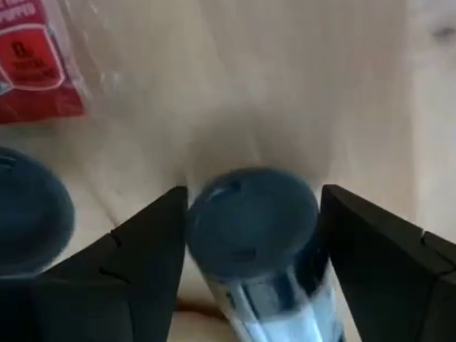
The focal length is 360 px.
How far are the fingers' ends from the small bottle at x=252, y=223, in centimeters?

1.9

